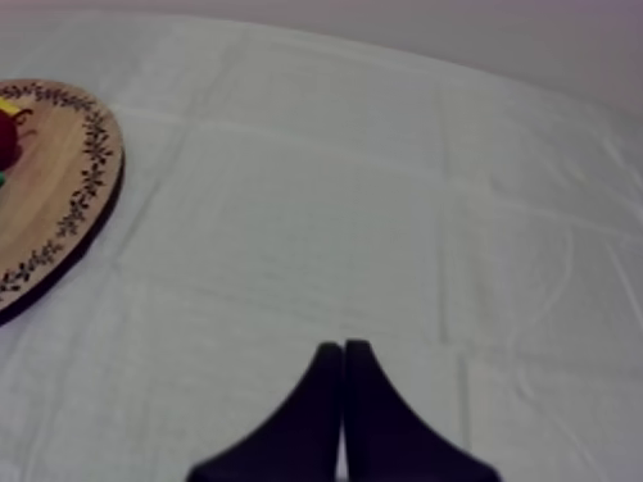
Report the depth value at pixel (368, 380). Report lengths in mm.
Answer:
90
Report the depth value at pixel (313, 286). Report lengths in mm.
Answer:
329
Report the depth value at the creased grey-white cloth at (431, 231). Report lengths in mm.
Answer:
386
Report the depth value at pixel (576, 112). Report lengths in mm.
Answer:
584
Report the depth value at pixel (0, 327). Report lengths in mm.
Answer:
254
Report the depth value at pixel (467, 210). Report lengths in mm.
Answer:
410
